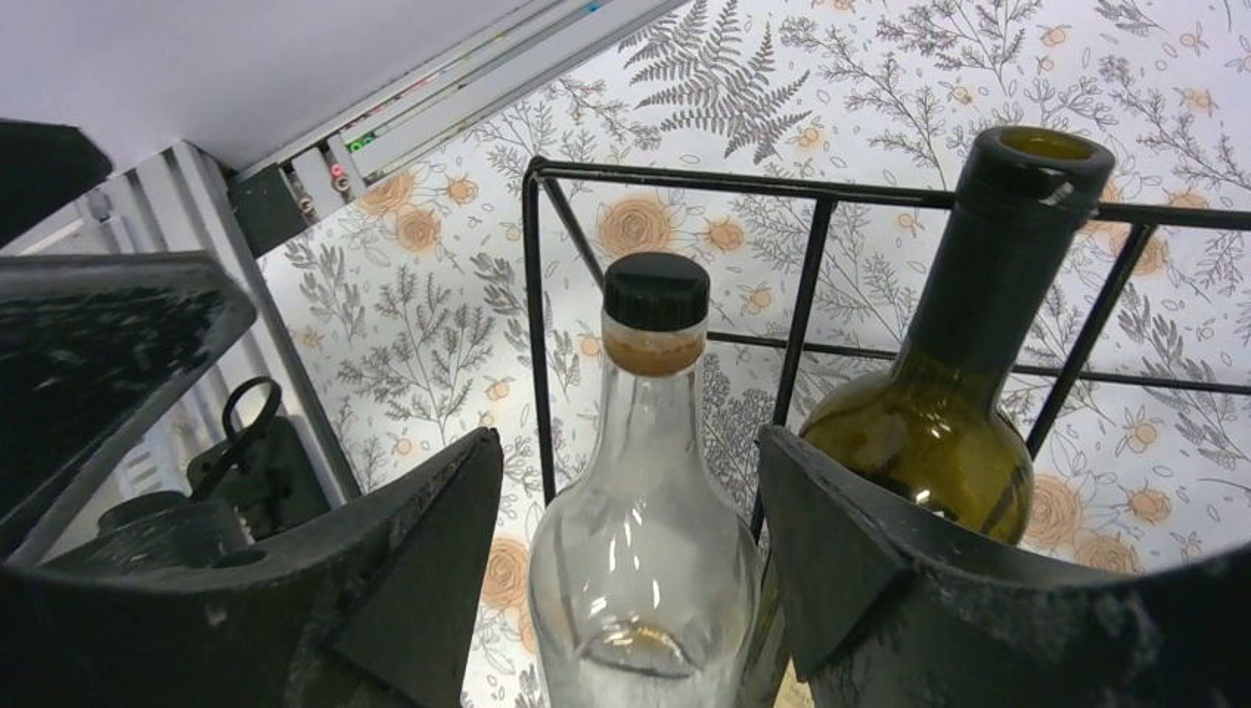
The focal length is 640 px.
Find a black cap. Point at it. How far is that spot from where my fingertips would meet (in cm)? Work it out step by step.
Where the fingertips would meet: at (628, 439), depth: about 14.9 cm
Black cap: at (658, 286), depth: about 16.4 cm
Ahead = object depth - fingertip depth = 16.4 - 14.9 = 1.5 cm
Right of the fingertips: about 0.8 cm
Down from the fingertips: about -3.7 cm
Total distance = sqrt(ahead^2 + right^2 + down^2) = sqrt(1.5^2 + 0.8^2 + (-3.7)^2) = 4.1 cm
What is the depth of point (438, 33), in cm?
47.8
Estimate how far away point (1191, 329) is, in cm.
35.3
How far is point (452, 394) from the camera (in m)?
0.393
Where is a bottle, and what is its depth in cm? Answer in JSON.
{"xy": [645, 561], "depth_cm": 21.3}
